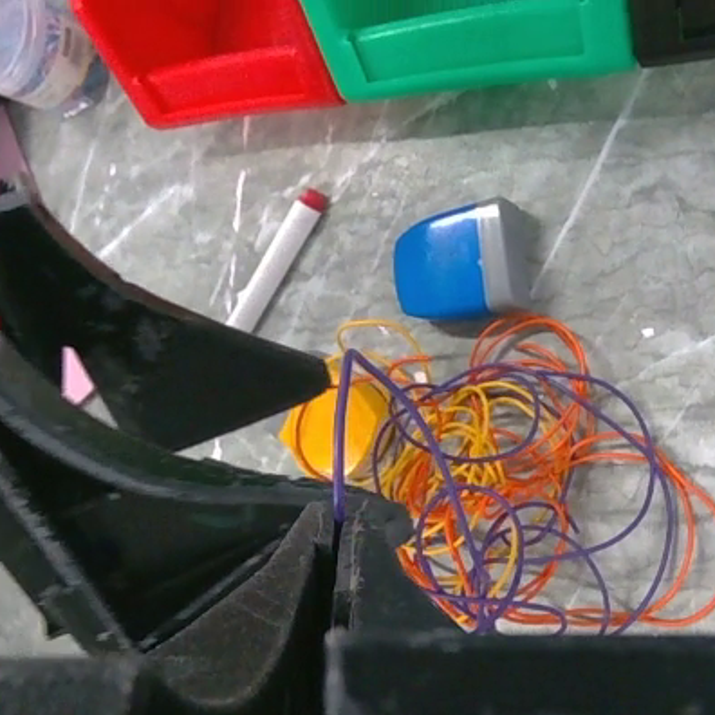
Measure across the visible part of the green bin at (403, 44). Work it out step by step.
Physical size ≈ 11.8 cm
Edge pixels: (322, 49), (631, 49)
Size in pixels = 631 - 322 = 309 px
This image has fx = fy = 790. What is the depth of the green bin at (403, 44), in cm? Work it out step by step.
Depth = focal length · physical size / size in pixels = 790 · 11.8 / 309 = 30.2 cm
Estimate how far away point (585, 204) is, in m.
0.306
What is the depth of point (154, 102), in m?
0.377
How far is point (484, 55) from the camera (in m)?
0.287
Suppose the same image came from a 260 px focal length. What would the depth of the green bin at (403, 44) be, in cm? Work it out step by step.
Depth = focal length · physical size / size in pixels = 260 · 11.8 / 309 = 9.9 cm
